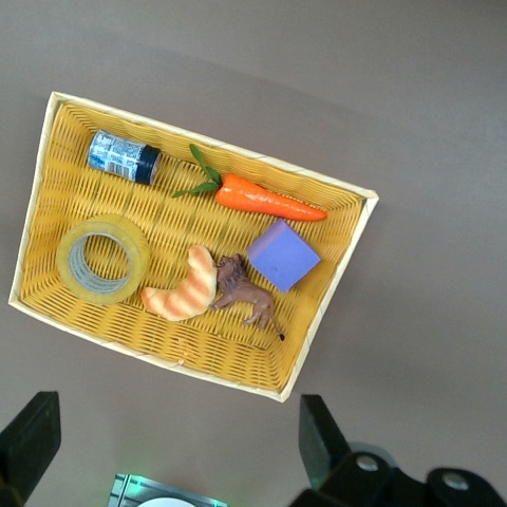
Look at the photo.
- From the camera's view, can you rule out the brown toy animal being to the right of the tape?
= no
- If the robot's rightward approach in the camera view was meant to end in line with the tape, which error did it make, stopped short or overshot?
= overshot
- If the camera image were mistakenly flipped horizontally, would the brown toy animal appear to the left or right of the gripper?
= left
